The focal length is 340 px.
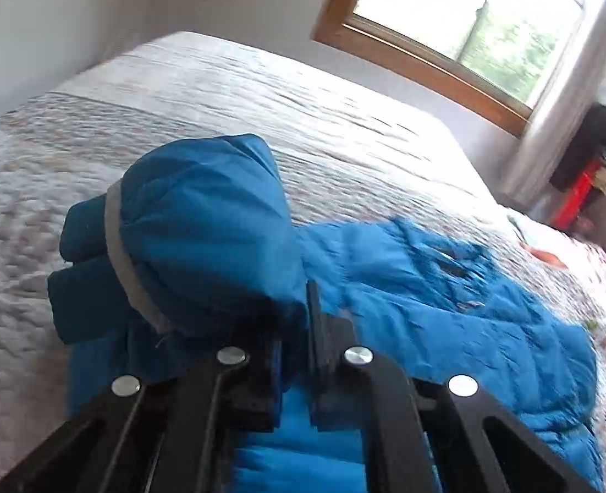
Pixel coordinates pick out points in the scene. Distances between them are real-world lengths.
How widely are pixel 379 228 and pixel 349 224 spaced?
42 mm

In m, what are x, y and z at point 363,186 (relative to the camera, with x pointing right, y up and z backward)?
(0.098, 0.096, -0.535)

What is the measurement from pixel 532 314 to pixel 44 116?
0.809 m

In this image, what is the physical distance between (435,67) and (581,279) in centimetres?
148.2

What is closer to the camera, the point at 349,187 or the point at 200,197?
the point at 200,197

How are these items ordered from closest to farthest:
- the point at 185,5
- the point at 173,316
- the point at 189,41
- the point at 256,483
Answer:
the point at 173,316 < the point at 256,483 < the point at 189,41 < the point at 185,5

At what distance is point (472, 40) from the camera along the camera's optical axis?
60.97 inches

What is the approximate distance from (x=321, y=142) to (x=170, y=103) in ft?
0.964

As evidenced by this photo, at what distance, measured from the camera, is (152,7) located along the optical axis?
1.337 metres

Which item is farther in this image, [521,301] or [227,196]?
[521,301]

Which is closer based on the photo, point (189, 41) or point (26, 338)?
point (26, 338)

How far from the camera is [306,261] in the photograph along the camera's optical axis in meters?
0.337

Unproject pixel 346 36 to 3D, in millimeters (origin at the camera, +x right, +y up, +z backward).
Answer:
(239, 1109, -1540)

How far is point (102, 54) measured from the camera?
4.041ft

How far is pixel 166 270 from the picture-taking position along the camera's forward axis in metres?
0.090

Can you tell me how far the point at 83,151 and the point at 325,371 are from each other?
449 millimetres

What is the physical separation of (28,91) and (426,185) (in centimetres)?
139.0

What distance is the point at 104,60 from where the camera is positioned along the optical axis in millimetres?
1281

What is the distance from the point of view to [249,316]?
9.3 centimetres

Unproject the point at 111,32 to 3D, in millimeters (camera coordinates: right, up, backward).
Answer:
(-936, 1018, -1206)

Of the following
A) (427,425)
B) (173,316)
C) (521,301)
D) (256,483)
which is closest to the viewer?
(427,425)

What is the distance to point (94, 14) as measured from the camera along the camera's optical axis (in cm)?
100.3

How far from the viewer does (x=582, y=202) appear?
185.1 cm
